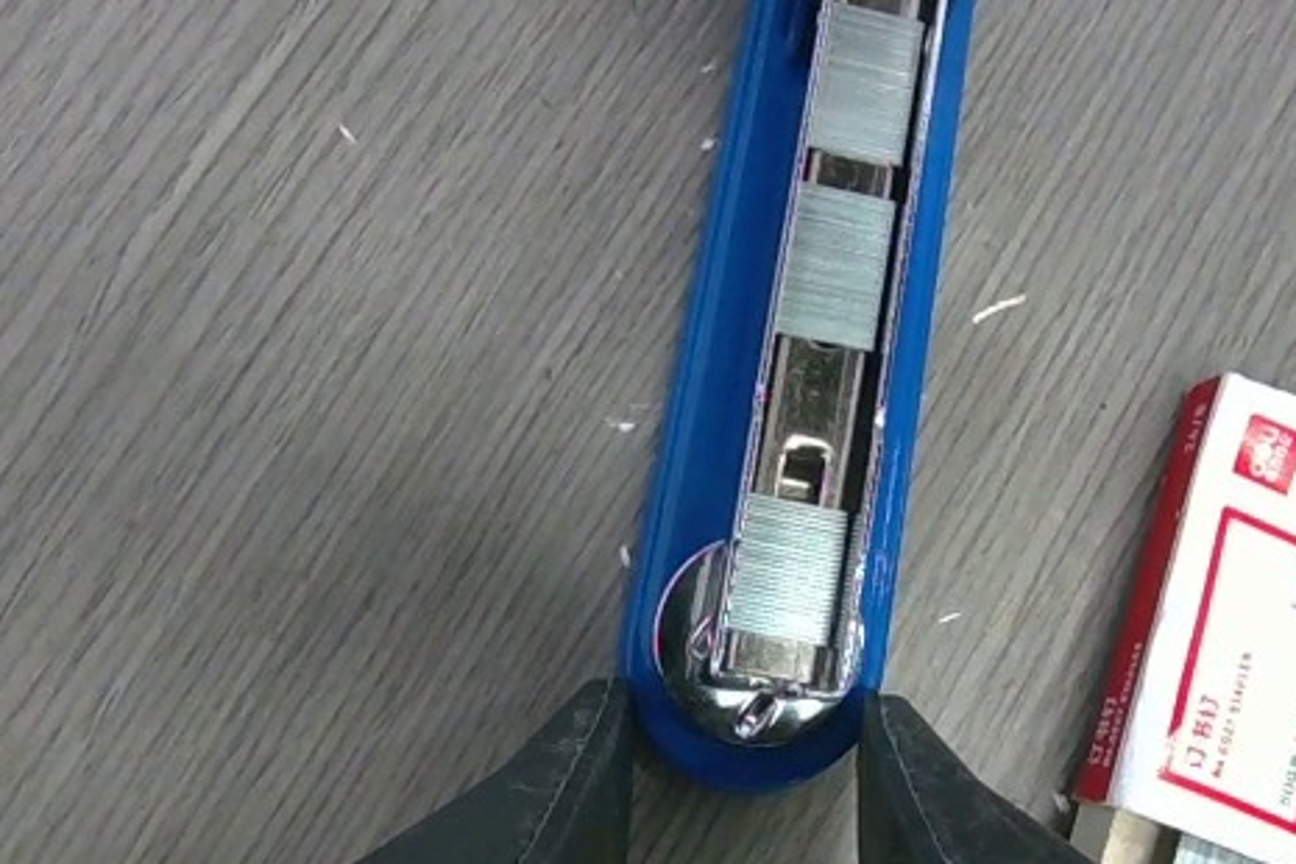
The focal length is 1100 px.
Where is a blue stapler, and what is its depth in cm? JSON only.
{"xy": [756, 636], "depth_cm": 14.2}
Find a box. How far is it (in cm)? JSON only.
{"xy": [1289, 511], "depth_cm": 16.4}
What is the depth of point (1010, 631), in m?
0.166
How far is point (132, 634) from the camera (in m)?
0.142
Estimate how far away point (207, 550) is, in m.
0.145
